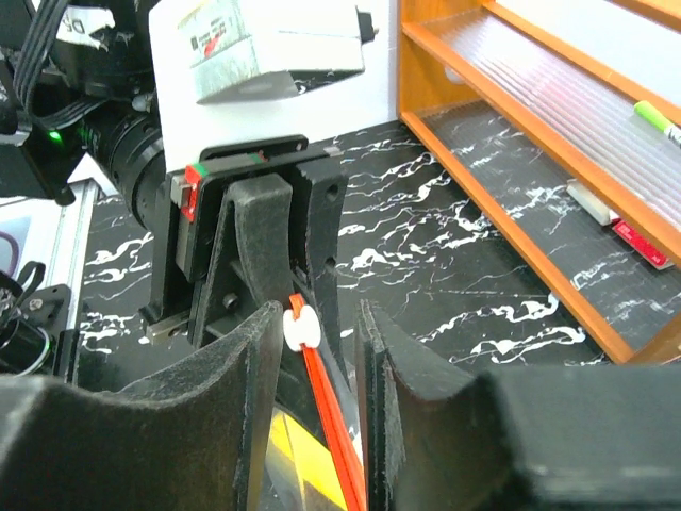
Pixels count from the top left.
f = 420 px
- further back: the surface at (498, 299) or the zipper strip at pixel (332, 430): The surface at (498, 299).
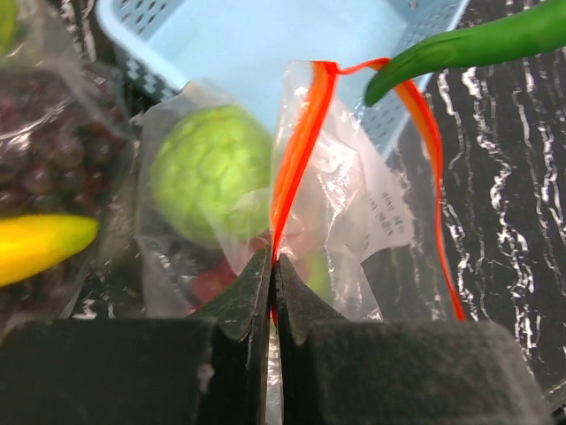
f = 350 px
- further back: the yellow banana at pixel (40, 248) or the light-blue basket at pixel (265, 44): The light-blue basket.
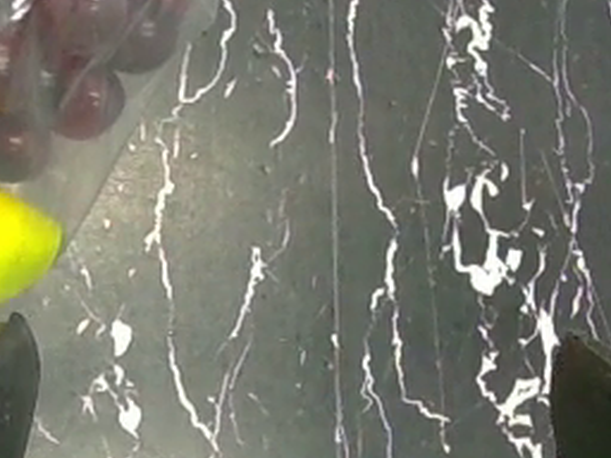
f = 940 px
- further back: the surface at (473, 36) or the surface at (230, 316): The surface at (473, 36).
